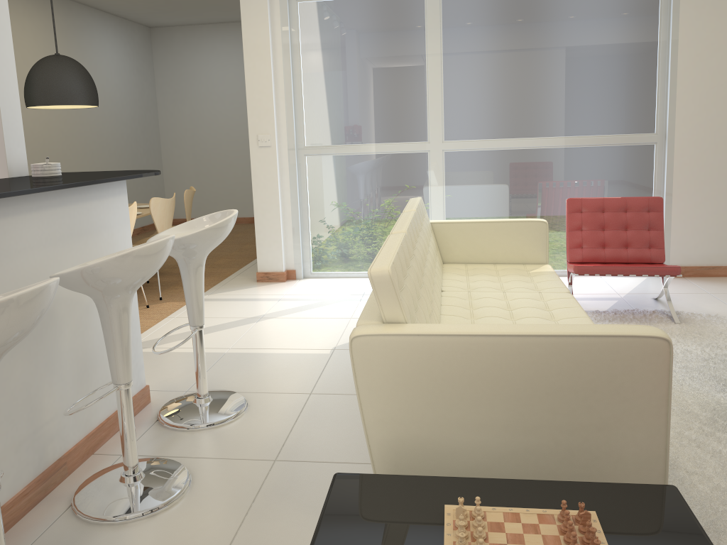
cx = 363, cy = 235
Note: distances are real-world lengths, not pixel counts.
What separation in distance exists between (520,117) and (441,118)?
0.70 meters

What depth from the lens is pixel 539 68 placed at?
5.55 m

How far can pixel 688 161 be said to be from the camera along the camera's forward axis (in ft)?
17.9

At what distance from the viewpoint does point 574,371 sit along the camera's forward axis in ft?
6.25

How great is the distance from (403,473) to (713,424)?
1659 millimetres

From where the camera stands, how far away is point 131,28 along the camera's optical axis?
946cm

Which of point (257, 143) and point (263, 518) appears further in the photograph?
point (257, 143)

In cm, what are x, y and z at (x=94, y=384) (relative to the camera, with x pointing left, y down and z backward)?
(121, 67, -284)

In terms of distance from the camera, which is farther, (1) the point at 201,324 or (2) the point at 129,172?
(2) the point at 129,172

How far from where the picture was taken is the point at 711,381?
3304 millimetres

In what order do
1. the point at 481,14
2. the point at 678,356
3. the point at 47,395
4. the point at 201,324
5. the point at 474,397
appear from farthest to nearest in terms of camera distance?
the point at 481,14
the point at 678,356
the point at 201,324
the point at 47,395
the point at 474,397

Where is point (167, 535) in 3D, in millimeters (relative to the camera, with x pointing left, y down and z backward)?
(684, 1050, -2199)

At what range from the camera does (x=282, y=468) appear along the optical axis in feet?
8.59

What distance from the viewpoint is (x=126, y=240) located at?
10.3 ft

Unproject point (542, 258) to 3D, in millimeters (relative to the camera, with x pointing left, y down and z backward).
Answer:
(-1222, 159, -4300)

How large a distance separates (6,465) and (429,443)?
154cm

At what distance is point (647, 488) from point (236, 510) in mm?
1442

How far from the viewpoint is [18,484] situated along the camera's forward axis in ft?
7.65

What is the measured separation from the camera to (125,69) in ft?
30.4

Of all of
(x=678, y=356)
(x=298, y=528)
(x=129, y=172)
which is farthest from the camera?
(x=678, y=356)

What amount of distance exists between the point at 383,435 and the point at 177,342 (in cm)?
266

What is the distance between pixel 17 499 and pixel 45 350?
546mm

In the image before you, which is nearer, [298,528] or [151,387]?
[298,528]
